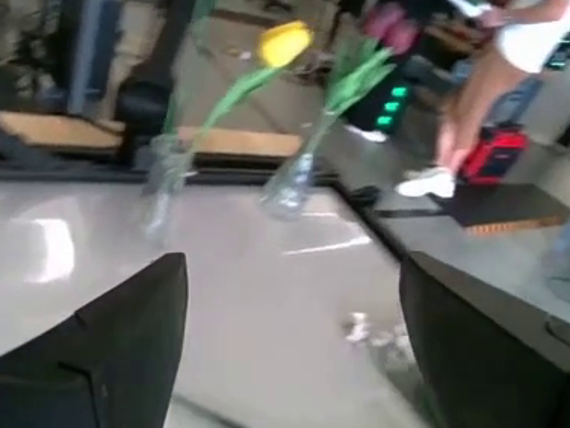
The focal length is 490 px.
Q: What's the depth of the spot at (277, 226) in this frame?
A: 0.742 metres
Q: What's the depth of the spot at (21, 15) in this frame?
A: 2.456 metres
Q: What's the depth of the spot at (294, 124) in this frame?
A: 3.193 metres
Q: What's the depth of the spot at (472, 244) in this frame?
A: 2.779 metres
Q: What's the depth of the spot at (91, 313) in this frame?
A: 0.074 metres
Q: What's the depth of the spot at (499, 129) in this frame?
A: 3.447 metres
